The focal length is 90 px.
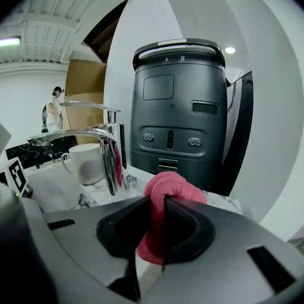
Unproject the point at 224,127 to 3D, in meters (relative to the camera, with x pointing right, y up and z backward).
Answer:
(0.349, 0.120, -0.347)

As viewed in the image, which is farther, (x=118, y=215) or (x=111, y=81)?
(x=111, y=81)

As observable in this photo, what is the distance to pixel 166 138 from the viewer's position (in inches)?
16.76

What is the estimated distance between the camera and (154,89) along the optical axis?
0.383 m

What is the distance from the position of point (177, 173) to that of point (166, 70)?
1.690 ft

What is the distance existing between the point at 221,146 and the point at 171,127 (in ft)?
0.896

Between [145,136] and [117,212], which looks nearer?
[117,212]

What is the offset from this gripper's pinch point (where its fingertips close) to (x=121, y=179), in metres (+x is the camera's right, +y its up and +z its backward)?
(-0.056, 0.003, -0.049)

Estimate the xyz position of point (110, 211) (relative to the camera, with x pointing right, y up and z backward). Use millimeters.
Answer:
(-36, -51, -67)

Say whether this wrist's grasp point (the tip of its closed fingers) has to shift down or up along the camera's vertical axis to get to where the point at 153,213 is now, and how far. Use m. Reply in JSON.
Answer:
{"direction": "down", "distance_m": 0.025}

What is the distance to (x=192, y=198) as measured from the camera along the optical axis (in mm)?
97

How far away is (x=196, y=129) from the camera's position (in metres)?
0.362

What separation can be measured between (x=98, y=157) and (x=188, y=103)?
39.5 centimetres

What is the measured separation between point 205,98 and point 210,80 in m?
0.093

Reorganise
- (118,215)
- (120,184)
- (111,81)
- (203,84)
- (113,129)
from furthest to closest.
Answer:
(111,81) > (203,84) > (120,184) > (113,129) > (118,215)

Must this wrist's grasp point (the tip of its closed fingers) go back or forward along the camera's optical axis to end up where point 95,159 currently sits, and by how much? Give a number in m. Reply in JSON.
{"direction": "forward", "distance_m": 0.094}

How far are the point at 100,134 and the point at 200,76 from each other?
1.496 feet

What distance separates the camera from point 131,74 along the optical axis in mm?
610

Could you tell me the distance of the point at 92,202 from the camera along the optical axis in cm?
19.6

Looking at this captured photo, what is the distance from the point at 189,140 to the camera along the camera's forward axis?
385 millimetres

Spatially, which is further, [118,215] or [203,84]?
[203,84]

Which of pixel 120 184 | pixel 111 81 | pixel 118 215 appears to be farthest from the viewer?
pixel 111 81

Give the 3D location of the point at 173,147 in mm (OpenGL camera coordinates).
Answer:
(104, 21, -422)

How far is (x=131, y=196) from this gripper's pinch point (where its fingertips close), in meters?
0.100

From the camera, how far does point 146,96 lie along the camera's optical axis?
0.409m

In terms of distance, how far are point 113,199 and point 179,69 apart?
21.27 inches

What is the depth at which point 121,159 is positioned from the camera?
151mm
